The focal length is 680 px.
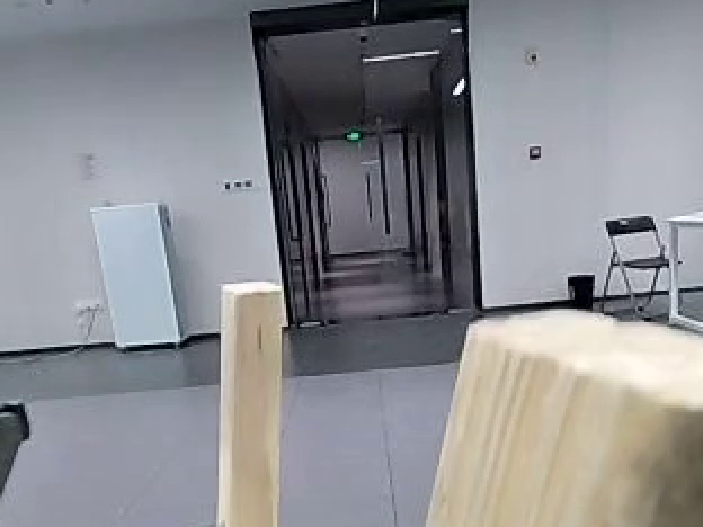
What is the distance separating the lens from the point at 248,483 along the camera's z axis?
23.6 cm

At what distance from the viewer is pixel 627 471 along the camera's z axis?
0.062m

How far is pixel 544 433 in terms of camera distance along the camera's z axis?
6.8 cm

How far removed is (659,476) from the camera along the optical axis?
61mm

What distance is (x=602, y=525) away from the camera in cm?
6.0

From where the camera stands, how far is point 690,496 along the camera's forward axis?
0.198 ft

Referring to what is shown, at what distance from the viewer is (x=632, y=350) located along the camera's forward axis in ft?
0.235
